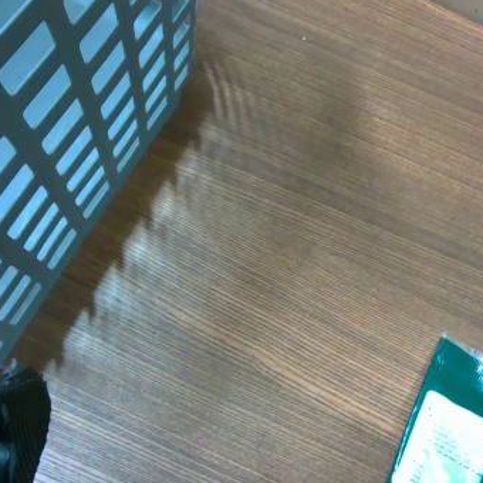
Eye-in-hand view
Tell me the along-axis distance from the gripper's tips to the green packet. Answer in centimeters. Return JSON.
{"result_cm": 13.7}
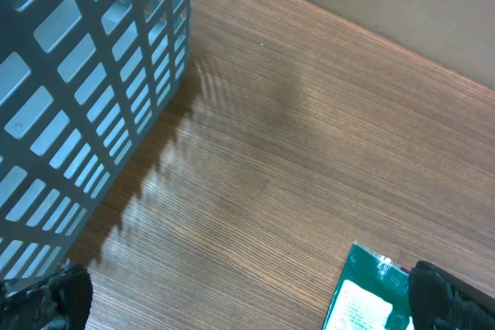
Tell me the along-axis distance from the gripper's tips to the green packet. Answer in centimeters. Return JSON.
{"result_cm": 13.9}
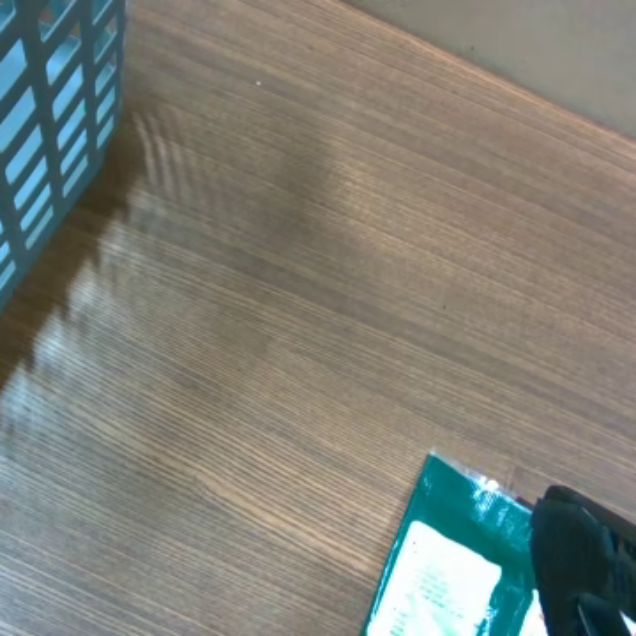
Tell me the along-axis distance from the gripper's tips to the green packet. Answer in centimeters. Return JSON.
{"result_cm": 13.7}
